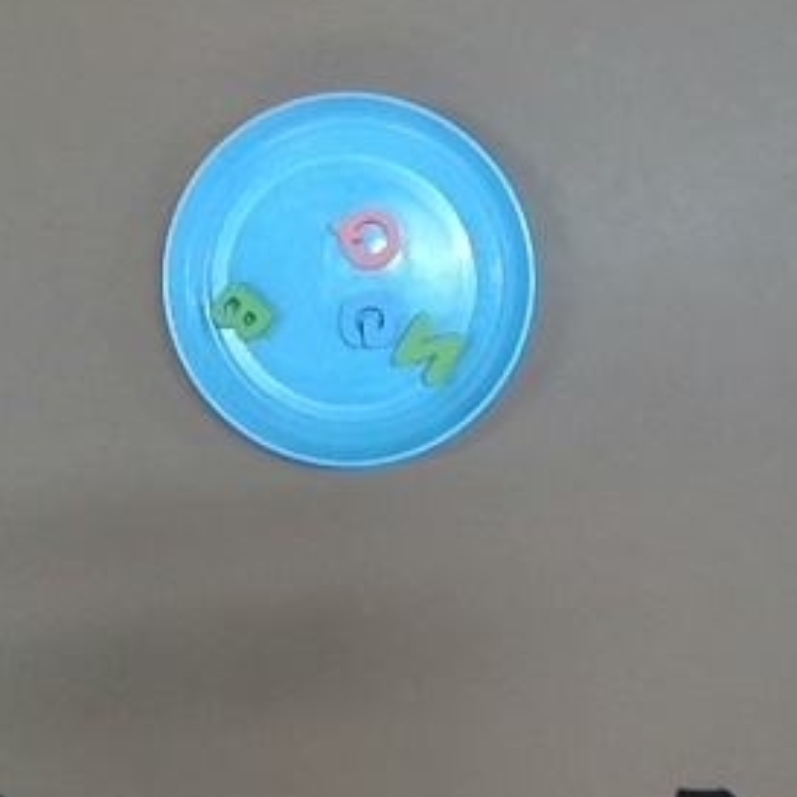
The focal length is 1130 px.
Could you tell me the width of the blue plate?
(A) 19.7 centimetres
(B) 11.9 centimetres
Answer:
A
